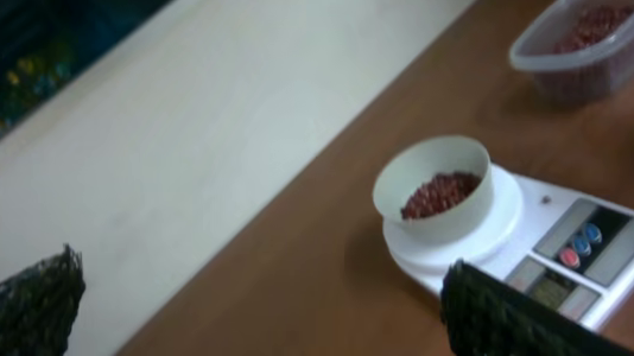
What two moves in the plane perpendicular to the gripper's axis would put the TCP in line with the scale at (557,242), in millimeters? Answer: 241 mm right; 143 mm down
